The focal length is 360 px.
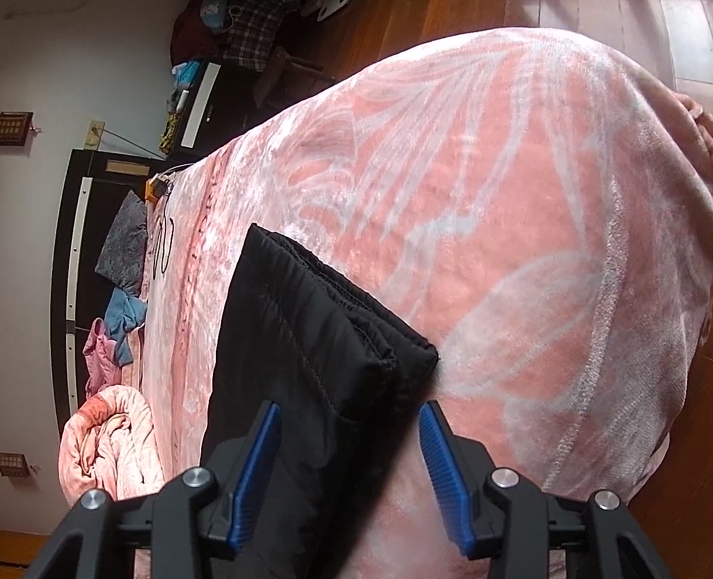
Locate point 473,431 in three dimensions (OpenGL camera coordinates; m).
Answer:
(0.045, -0.053, -0.124)

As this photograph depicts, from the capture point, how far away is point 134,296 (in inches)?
57.27

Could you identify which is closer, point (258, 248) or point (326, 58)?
point (258, 248)

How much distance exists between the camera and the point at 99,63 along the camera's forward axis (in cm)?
131.2

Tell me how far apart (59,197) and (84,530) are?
7.018 ft

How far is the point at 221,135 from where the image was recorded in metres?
1.528

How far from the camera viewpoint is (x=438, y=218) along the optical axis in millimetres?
148

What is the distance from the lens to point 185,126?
1.427 m

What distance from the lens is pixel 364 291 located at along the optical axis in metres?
0.171

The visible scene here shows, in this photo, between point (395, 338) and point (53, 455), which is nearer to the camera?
point (395, 338)

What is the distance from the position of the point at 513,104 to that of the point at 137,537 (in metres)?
0.192

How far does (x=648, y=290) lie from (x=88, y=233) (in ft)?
6.951

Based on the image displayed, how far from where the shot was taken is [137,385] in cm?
143.6

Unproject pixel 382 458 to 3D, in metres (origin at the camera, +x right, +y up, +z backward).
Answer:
(0.012, -0.073, -0.143)

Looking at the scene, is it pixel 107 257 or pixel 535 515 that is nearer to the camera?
pixel 535 515

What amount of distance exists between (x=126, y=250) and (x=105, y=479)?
1.068 metres

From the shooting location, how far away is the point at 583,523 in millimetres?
58
